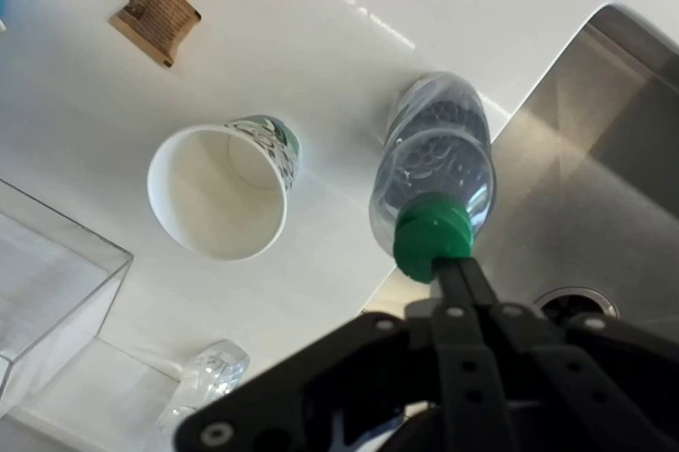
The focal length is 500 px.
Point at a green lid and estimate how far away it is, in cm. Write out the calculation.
Pixel: (433, 233)
Endpoints: (394, 258), (467, 212)
Apparent size = √((467 − 394)² + (258 − 212)²) = 86 px
Real size ≈ 3.3 cm
Distance from the camera = focal length × real size / apparent size = 500 × 3.3 / 86 = 19.2 cm
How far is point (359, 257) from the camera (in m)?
0.444
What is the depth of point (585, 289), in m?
0.637
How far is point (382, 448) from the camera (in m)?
0.086
